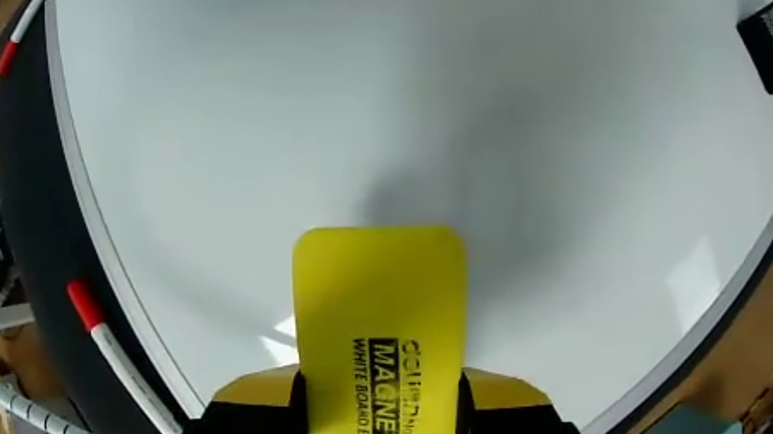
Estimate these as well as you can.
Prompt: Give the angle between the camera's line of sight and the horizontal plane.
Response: 88°

